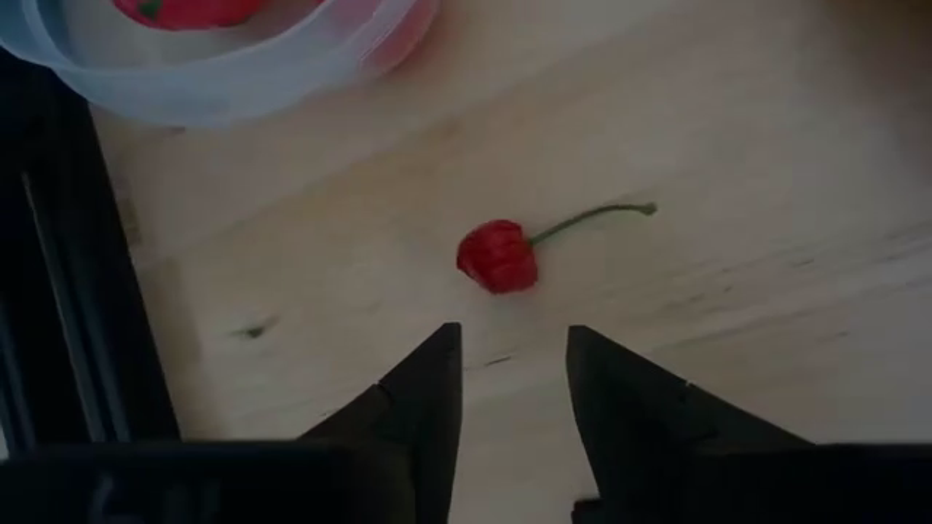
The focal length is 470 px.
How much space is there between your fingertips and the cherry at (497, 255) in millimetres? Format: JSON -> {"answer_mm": 38}
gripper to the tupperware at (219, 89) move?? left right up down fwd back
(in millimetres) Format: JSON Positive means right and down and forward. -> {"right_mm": -84, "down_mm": -57, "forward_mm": 50}
